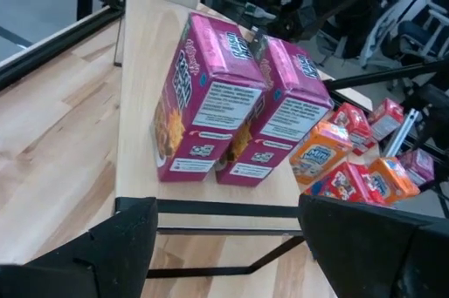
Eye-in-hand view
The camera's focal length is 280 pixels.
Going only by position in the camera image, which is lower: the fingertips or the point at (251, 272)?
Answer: the point at (251, 272)
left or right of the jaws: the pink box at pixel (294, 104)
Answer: right
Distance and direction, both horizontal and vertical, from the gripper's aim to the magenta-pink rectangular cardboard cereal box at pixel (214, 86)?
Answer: 0.002 m left, 0.038 m up
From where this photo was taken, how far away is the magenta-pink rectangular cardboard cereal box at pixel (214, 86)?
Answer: 0.176 m
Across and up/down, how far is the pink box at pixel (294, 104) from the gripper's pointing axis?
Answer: 0.056 m right, 0.024 m up
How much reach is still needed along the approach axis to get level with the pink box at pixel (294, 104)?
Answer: 0.103 m
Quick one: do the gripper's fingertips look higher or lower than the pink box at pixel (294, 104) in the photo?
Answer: lower
